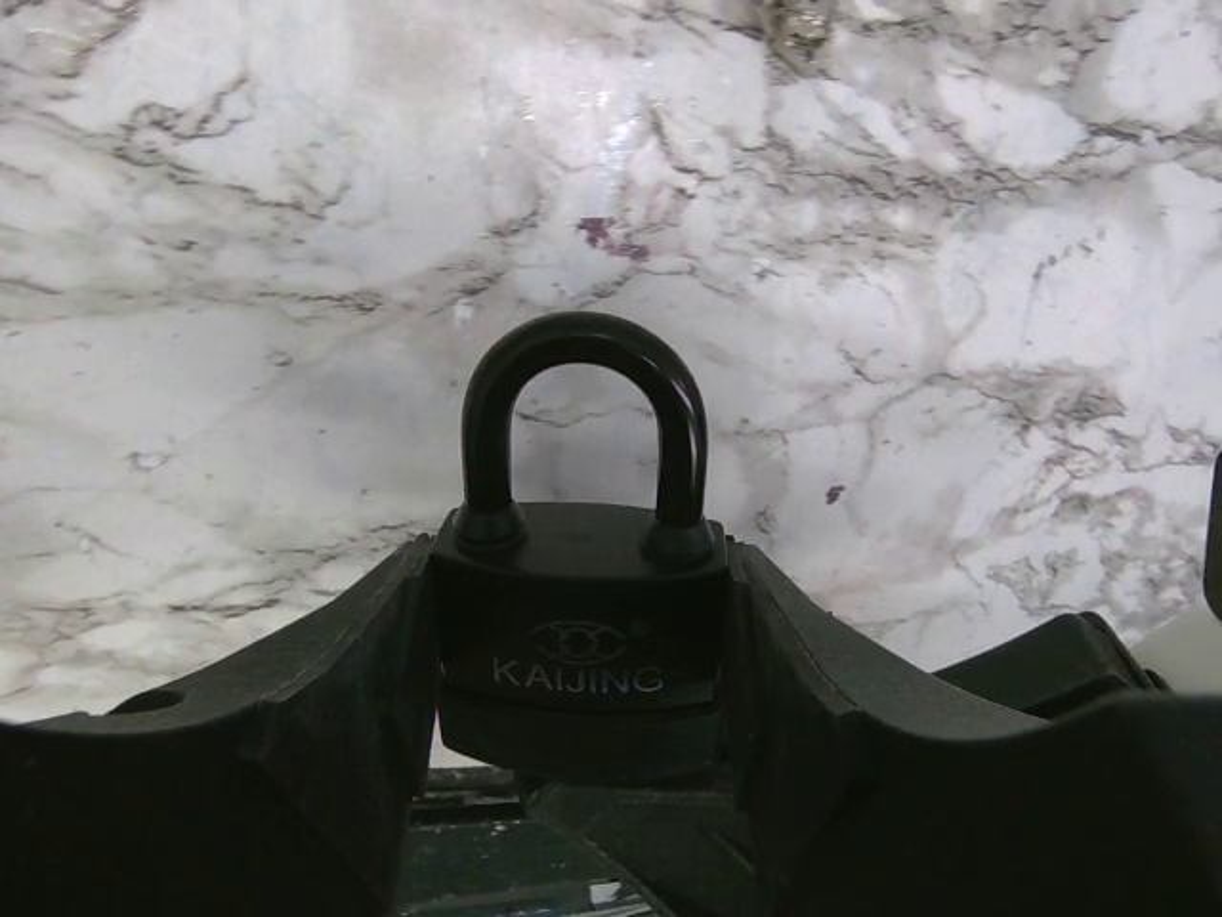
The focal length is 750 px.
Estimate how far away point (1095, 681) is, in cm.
14.8
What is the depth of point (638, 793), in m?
0.155
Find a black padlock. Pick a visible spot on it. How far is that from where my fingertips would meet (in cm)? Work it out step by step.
Where the fingertips would meet: at (583, 562), depth ≈ 14.9 cm
Black padlock: at (579, 610), depth ≈ 12.4 cm
Forward = object depth - fingertip depth = 12.4 - 14.9 = -2.5 cm
Right of the fingertips ≈ 0.0 cm
Down from the fingertips ≈ 0.5 cm
Total distance = sqrt(forward^2 + right^2 + down^2) = sqrt((-2.5)^2 + 0.0^2 + 0.5^2) = 2.5 cm
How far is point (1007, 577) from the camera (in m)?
0.382
